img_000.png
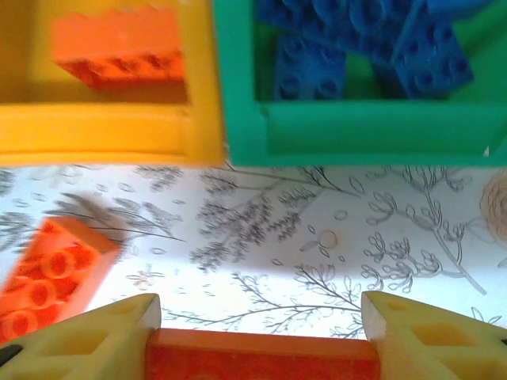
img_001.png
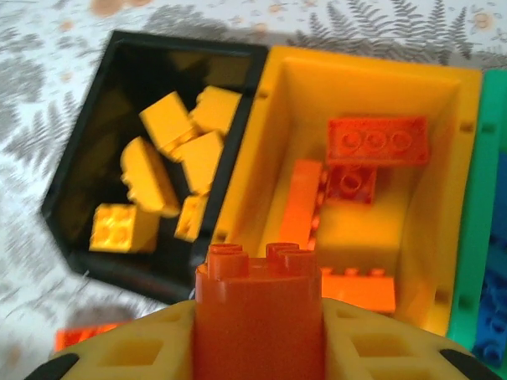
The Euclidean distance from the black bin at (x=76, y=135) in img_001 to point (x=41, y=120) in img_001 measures 151 millimeters.
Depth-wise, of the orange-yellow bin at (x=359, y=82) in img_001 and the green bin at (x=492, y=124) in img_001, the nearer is the green bin.
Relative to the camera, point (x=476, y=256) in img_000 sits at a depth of 151 millimeters.
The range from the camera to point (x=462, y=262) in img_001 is 153 millimeters.
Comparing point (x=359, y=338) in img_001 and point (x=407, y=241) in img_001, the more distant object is point (x=407, y=241) in img_001.
